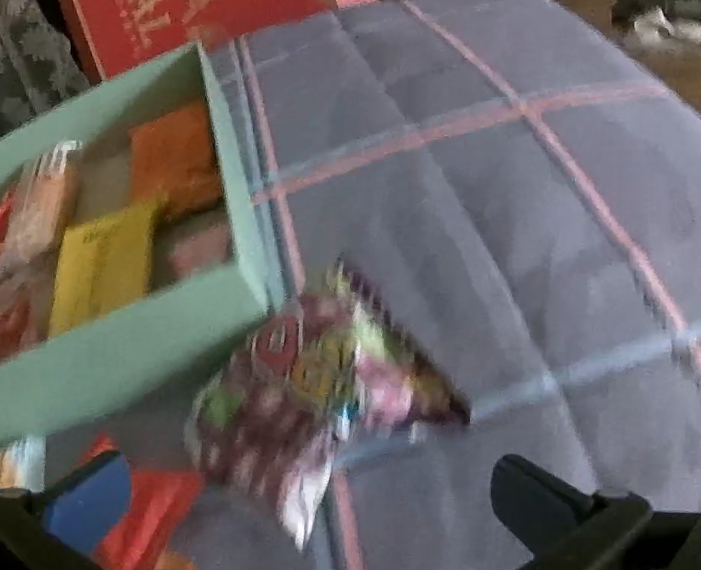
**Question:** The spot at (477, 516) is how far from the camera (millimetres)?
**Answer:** 176 millimetres or so.

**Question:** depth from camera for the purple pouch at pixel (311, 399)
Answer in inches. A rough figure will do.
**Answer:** 7 inches or so.

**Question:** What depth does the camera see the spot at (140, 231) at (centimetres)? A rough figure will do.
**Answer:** About 28 centimetres.

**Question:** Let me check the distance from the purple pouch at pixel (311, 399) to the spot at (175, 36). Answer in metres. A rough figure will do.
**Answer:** Around 0.50 metres.

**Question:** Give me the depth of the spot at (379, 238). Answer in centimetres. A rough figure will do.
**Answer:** 27 centimetres, roughly.

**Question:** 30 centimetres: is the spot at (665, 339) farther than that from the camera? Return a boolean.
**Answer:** false

